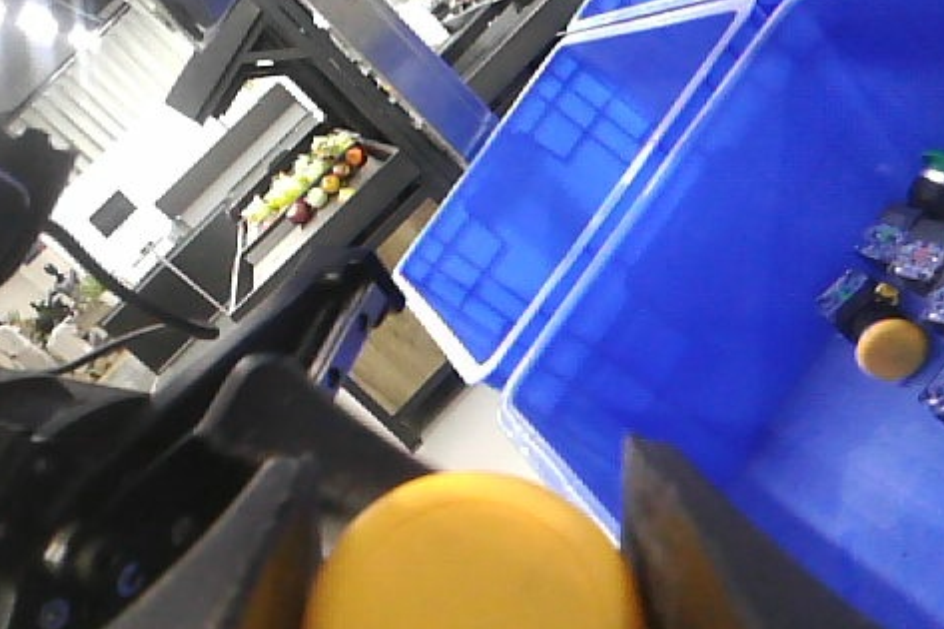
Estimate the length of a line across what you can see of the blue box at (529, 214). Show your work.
Physical size ~ 32.0 cm
Opposite edges: (439, 340), (676, 11)
Size in the image = sqrt((676 - 439)**2 + (340 - 11)**2) = 405 px
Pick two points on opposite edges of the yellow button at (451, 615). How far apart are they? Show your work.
Physical size ~ 3.4 cm
Opposite edges: (306, 615), (639, 615)
Size in the image = 639 - 306 = 333 px
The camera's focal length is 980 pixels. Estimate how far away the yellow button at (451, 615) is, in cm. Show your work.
Depth = focal length * physical size / size in the image = 980 * 3.4 / 333 = 10.0 cm
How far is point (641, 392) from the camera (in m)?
0.617
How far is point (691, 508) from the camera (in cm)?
9.5
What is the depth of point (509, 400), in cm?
57.5
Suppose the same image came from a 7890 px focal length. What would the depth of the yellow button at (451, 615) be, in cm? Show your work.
Depth = focal length * physical size / size in the image = 7890 * 3.4 / 333 = 80.6 cm
